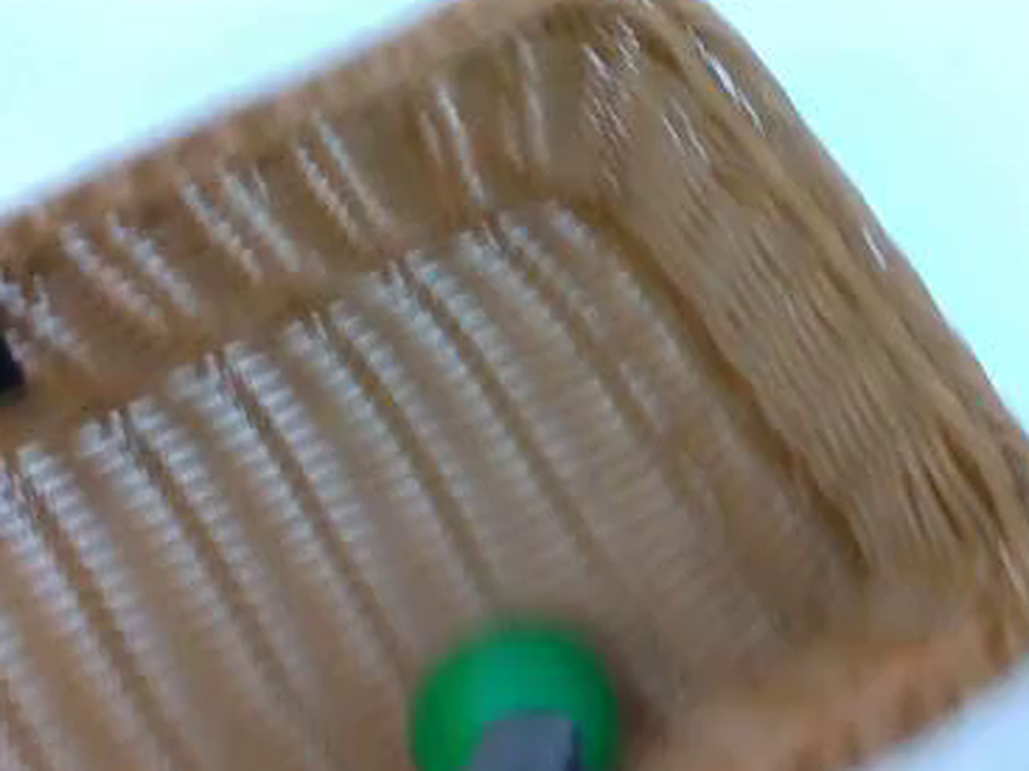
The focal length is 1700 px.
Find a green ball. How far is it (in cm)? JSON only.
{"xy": [514, 668], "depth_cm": 47.7}
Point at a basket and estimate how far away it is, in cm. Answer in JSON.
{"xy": [522, 318], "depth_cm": 56.6}
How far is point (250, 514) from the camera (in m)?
0.531
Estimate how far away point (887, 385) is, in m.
0.451
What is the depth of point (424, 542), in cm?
53.0
